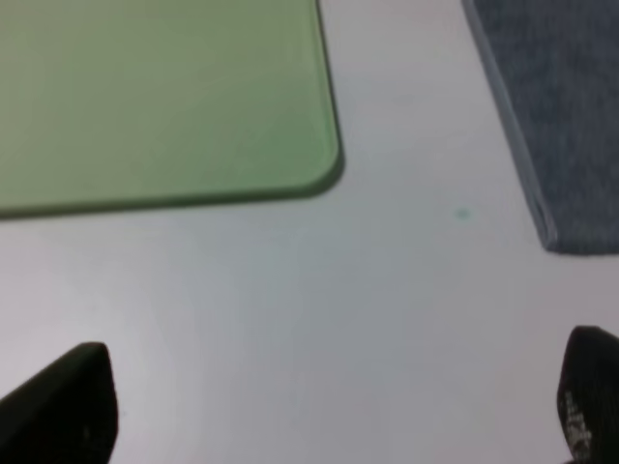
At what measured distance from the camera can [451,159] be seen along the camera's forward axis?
41.4cm

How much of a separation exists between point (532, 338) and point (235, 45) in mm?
297

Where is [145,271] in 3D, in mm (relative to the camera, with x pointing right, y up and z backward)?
(-101, -26, -366)

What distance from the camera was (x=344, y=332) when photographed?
1.162 ft

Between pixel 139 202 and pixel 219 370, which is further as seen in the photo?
pixel 139 202

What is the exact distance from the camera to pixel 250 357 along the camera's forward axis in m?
0.34

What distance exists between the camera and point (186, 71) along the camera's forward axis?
0.44 meters

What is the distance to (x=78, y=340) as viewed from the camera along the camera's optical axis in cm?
34.5

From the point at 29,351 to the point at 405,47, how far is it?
1.113 ft

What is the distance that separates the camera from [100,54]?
0.44 metres

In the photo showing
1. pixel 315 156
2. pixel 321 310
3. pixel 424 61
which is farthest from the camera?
pixel 424 61

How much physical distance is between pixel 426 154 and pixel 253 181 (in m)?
0.12

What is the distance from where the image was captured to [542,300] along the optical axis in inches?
14.52

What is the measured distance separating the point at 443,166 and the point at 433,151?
0.01 meters

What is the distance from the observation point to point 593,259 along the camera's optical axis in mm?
382

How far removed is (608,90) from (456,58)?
4.35 inches

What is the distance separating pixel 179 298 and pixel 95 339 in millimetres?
52

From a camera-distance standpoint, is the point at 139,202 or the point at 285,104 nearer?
the point at 139,202

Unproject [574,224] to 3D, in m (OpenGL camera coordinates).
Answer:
(0.166, 0.003, -0.372)

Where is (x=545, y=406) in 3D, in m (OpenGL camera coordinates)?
(0.135, -0.102, -0.340)

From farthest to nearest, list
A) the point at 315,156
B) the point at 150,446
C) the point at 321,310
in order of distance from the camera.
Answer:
1. the point at 315,156
2. the point at 321,310
3. the point at 150,446

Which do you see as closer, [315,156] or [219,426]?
[219,426]

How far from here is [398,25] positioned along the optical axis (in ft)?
1.55
